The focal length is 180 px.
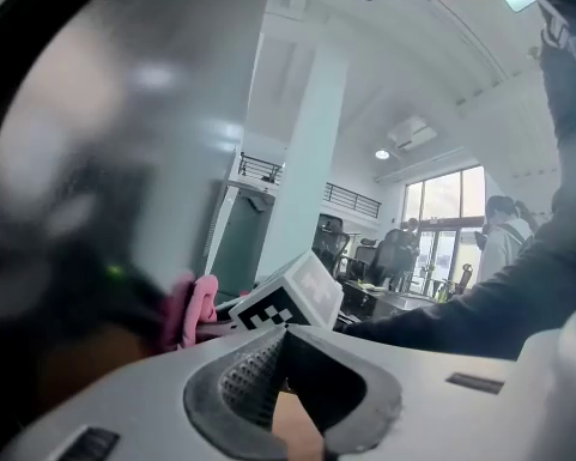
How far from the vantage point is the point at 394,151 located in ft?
18.321

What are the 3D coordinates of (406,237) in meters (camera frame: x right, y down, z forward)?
(1.233, 0.068, 1.704)

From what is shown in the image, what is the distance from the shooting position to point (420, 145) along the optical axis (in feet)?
16.314

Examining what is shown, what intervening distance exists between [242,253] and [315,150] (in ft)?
2.680

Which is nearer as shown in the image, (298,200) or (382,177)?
(298,200)

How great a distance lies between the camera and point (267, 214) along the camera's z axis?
128.4 cm

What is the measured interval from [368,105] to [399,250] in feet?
15.564

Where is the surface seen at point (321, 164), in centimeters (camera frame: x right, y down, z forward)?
(17.2, -33.8, 89.5)

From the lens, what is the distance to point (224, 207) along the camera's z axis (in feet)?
4.082

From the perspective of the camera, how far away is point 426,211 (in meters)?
5.294

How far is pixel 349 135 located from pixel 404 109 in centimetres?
204.0

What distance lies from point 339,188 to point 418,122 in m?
3.555

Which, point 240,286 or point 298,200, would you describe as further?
point 240,286

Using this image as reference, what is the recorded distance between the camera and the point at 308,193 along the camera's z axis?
877mm

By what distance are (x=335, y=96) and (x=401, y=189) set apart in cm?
688.1

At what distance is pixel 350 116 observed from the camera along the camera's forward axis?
4946 mm

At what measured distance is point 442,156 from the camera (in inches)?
169.21

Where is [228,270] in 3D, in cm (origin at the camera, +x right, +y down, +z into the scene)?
(-42.0, 27.7, 121.5)

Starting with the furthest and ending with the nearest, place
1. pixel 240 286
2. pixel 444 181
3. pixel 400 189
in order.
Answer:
1. pixel 400 189
2. pixel 444 181
3. pixel 240 286

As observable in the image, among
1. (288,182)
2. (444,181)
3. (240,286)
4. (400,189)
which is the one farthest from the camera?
(400,189)

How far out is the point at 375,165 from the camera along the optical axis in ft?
21.972

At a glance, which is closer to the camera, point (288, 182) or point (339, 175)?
point (288, 182)

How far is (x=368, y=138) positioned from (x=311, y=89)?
581.4cm
